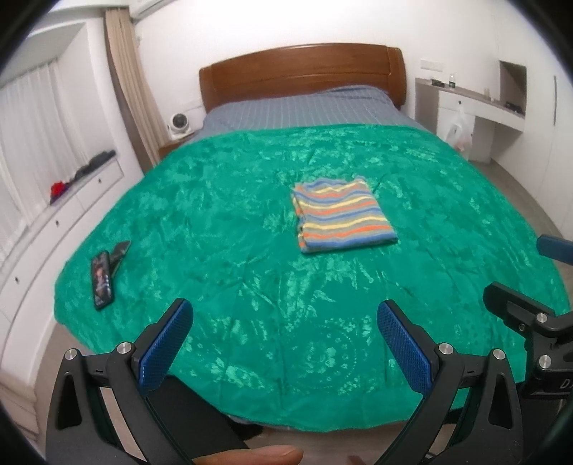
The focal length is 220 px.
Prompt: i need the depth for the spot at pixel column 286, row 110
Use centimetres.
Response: 137.5

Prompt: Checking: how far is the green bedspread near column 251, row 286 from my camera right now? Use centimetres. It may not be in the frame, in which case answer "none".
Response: 37.3

